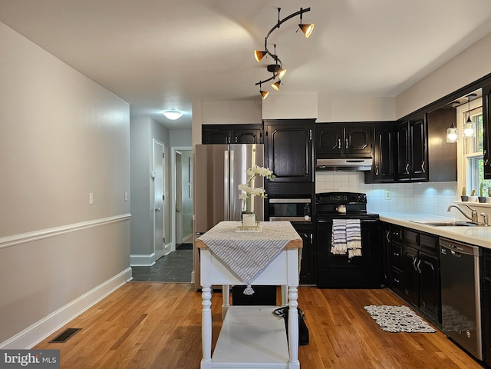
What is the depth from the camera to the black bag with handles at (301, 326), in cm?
281.4
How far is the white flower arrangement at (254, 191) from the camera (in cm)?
252.0
